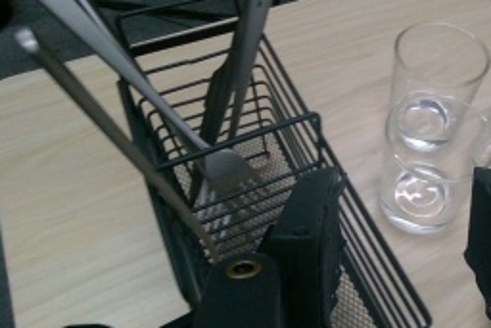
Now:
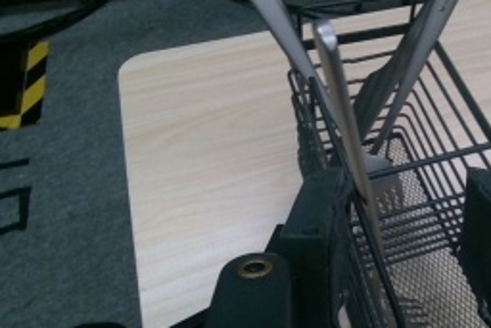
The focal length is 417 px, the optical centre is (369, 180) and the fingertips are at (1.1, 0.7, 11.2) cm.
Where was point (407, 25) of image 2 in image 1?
[235, 23]
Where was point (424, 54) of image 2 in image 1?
[253, 49]
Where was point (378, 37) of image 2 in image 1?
[208, 36]
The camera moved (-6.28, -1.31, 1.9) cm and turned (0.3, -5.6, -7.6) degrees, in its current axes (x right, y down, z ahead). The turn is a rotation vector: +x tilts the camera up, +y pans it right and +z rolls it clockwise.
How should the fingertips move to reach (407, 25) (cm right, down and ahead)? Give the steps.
In image 1: (235, 23)
Lens distortion: small
Without the rotation = (235, 23) rotated by (-0.3, 5.6, 7.6) degrees = (300, 16)
Parallax in x = 300 - 407 = -107 px
Pixels from centre = 300 - 369 = -69 px
Depth = (focal length * move right - pixels from centre * move ahead) / parallax = (417 * (-6.28) - (-69) * 1.9) / (-107) = (-2618.76 - (-131.1)) / (-107) = -2487.66 / (-107) = 23.2 cm
Right of the camera = (x - centre x) * depth / focal length = (407 - 369) * 23.2 / 417 = 2.1 cm
Down from the camera = (y - centre y) * depth / focal length = (25 - 180) * 23.2 / 417 = -8.6 cm
From the fingertips = (right, down, depth) - fingertips = (2.1, -8.6, 23.2) - (1.1, 0.7, 11.2) = (1.0, -9.3, 12.0) cm
Is that point where the fingertips would close? no
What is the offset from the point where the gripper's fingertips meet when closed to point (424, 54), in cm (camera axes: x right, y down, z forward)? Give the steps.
In image 1: (253, 49)
Lens distortion: small
Without the rotation = (253, 49) rotated by (-0.3, 5.6, 7.6) degrees = (314, 43)
Parallax in x = 314 - 424 = -110 px
Pixels from centre = 314 - 369 = -55 px
Depth = (focal length * move right - pixels from centre * move ahead) / parallax = (417 * (-6.28) - (-55) * 1.9) / (-110) = (-2618.76 - (-104.5)) / (-110) = -2514.26 / (-110) = 22.9 cm
Right of the camera = (x - centre x) * depth / focal length = (424 - 369) * 22.9 / 417 = 3.0 cm
Down from the camera = (y - centre y) * depth / focal length = (54 - 180) * 22.9 / 417 = -6.9 cm
From the fingertips = (right, down, depth) - fingertips = (3.0, -6.9, 22.9) - (1.1, 0.7, 11.2) = (1.9, -7.6, 11.7) cm
Is that point where the fingertips would close? no
